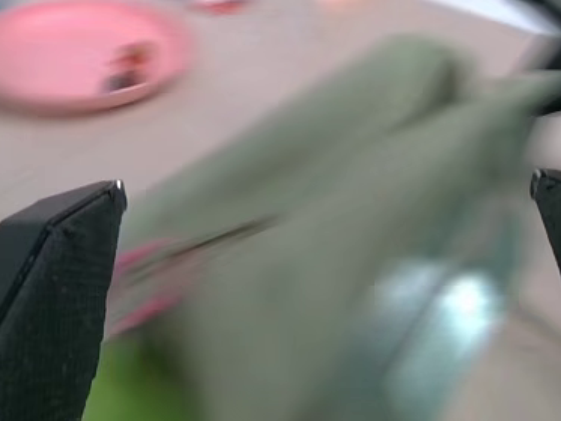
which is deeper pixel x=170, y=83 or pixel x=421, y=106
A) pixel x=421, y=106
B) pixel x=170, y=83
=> B
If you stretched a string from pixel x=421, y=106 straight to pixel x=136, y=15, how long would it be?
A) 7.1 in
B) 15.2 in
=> B
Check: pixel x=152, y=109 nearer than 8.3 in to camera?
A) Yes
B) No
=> B
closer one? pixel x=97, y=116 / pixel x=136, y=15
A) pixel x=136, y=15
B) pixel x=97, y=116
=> B
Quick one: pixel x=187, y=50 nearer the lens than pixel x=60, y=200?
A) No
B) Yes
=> A
